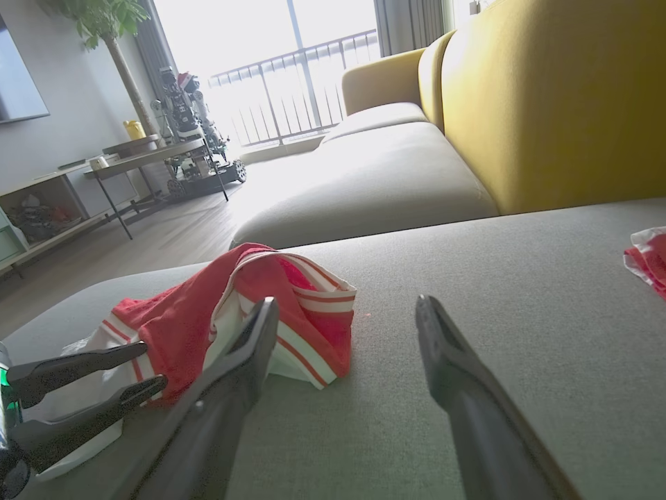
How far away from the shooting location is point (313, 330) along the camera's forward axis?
24.4 cm

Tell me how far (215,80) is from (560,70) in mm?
4216

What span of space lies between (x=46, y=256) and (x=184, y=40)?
8.965 feet

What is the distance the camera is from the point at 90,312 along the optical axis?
18.85 inches

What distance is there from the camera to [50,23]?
9.165 ft

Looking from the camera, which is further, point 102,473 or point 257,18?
point 257,18

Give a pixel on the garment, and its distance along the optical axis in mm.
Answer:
(188, 319), 270 mm

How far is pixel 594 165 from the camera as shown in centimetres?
51.2

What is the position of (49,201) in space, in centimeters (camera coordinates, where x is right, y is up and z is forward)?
(-197.0, 33.5, 241.1)

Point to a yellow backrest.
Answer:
(590, 91)

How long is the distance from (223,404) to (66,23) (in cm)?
409.5

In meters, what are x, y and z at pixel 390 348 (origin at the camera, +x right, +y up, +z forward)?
(0.045, -0.077, 0.260)

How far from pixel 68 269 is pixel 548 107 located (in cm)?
248.2

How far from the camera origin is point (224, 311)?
24.2 cm

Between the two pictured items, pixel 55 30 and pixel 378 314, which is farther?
pixel 55 30

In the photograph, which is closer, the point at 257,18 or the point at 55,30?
the point at 55,30

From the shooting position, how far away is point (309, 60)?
12.422 ft

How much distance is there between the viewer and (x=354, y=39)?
3.625m

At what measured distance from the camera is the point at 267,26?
3711mm
